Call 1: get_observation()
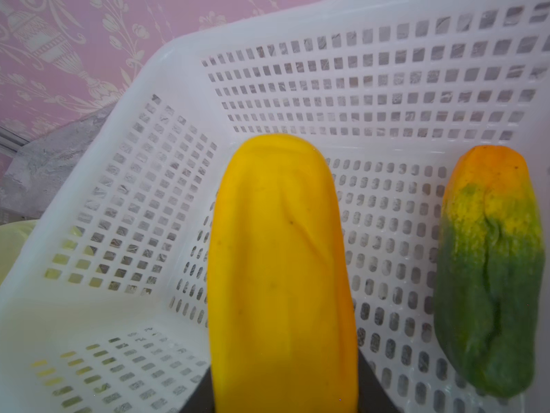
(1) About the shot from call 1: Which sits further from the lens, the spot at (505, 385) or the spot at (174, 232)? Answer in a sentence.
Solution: Looking at the spot at (174, 232) and the spot at (505, 385), the one further back is the spot at (174, 232).
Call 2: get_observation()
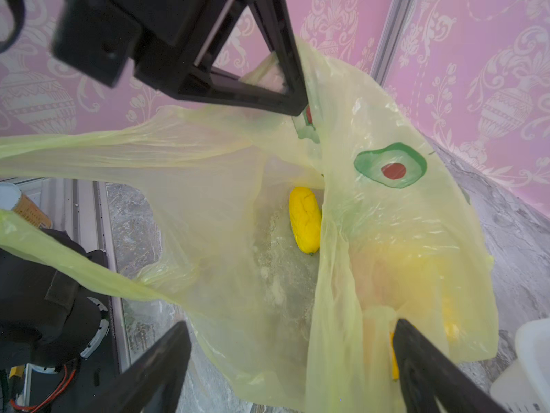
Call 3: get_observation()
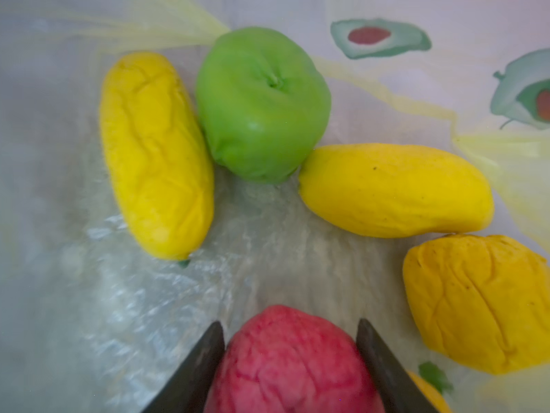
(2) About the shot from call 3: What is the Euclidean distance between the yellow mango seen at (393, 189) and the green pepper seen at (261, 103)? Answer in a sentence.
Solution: The green pepper seen at (261, 103) lies at a distance from the yellow mango seen at (393, 189) of about 8.0 centimetres.
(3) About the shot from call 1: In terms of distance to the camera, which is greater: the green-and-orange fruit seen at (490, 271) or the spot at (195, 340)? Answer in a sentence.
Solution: Of the green-and-orange fruit seen at (490, 271) and the spot at (195, 340), the camera is farther from the spot at (195, 340).
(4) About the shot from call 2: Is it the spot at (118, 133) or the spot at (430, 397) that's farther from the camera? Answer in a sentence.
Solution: In terms of distance to the camera, between the spot at (118, 133) and the spot at (430, 397) the larger belongs to the spot at (118, 133).
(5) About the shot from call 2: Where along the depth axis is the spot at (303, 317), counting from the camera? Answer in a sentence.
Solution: Seen from the camera, the spot at (303, 317) lies at a depth of 30.1 centimetres.
